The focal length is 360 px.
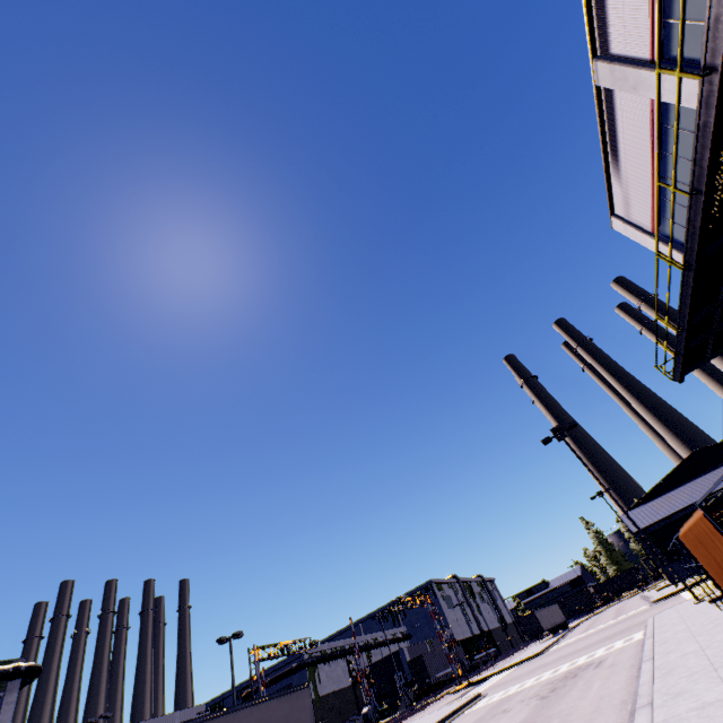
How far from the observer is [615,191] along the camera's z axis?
1733 centimetres

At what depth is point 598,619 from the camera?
5006 cm

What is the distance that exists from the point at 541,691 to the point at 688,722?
13712 mm

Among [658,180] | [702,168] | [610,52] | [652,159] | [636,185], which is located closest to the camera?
[702,168]

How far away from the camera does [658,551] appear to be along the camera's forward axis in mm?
18703

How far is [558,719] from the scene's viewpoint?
10.1 metres

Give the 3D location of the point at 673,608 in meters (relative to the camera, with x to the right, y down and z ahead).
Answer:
(17.00, 13.43, 19.67)

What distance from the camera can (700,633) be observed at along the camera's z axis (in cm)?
1067

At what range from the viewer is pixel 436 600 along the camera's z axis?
240 feet

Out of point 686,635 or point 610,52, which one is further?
point 610,52

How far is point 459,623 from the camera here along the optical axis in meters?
74.4

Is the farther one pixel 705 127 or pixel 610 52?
pixel 610 52

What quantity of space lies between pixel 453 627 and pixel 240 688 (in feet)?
132

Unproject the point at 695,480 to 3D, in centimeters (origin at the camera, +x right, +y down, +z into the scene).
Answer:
(3968, 1417, 4297)

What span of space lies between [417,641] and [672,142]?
8737 cm

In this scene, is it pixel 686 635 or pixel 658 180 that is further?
pixel 686 635

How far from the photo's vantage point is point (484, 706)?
1895cm

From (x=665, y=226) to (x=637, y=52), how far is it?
7681mm

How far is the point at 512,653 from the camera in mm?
56688

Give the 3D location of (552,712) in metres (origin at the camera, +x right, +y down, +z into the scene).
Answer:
(5.88, 10.76, 11.09)

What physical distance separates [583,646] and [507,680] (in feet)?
19.5

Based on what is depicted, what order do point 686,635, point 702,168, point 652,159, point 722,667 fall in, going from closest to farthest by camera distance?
point 722,667 → point 702,168 → point 686,635 → point 652,159

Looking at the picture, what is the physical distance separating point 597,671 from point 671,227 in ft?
54.0
